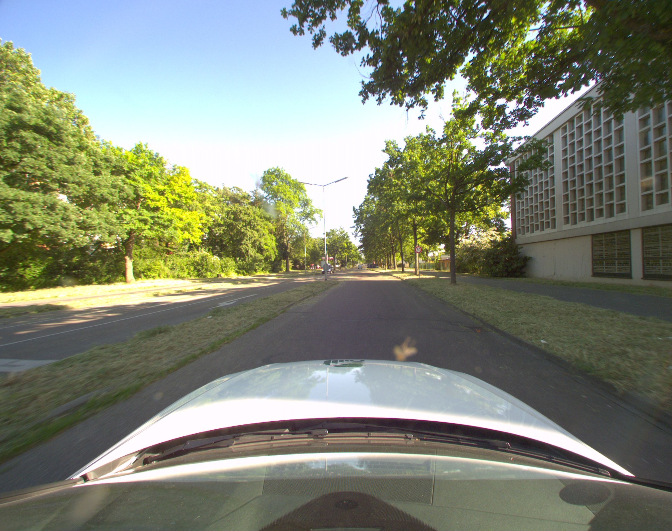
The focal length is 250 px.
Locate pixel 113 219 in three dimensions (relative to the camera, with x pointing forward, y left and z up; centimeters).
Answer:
(1727, 1560, 304)

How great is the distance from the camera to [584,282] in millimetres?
12653

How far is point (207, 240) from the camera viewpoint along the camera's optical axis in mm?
42040

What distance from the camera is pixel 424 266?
60205 millimetres

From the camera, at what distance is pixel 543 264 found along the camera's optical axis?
706 inches

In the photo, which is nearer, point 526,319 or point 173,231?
point 526,319

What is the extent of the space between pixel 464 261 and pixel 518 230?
774 centimetres

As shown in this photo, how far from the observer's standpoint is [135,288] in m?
20.0

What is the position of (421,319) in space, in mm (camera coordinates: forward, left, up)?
(7018, -2243, -1528)

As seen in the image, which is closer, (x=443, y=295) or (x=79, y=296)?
(x=443, y=295)

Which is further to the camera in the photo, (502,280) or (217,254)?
(217,254)

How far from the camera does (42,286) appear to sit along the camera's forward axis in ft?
67.1

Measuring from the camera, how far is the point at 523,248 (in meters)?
20.3

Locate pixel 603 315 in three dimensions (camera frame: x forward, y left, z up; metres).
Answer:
(5.47, -5.71, -1.11)

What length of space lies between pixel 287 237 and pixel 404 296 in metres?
48.7

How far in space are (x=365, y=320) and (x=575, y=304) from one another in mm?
5809

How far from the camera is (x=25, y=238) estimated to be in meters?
13.2

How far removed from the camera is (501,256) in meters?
20.1

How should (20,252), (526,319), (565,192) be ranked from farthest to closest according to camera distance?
(20,252)
(565,192)
(526,319)

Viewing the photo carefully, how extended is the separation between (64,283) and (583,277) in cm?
3942

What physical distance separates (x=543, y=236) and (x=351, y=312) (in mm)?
17273

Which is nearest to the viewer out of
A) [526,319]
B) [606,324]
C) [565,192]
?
[606,324]

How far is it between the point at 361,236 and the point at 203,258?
29590mm
